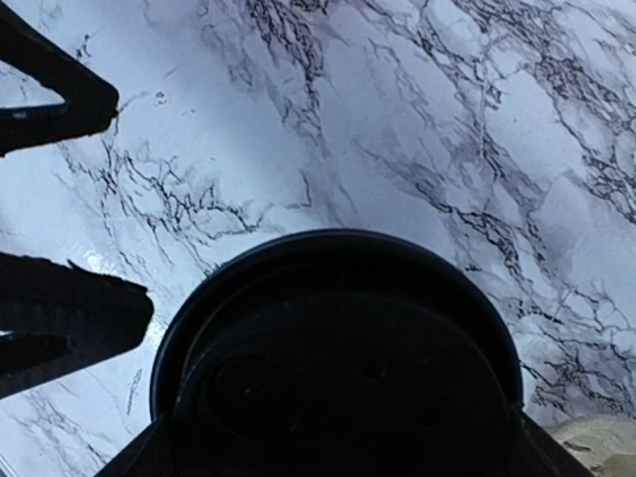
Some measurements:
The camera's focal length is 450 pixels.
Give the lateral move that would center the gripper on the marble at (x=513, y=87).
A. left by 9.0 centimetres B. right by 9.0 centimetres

B

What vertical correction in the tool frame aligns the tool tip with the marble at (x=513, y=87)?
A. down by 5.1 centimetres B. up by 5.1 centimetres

B

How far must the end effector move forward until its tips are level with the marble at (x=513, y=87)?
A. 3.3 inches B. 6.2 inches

B

